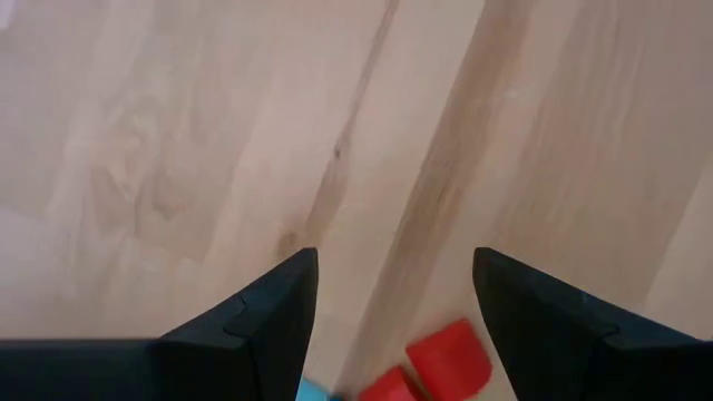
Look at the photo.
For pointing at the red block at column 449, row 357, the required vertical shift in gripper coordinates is down.
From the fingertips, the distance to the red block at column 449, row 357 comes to 10 cm.
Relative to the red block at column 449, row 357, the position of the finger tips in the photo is higher.
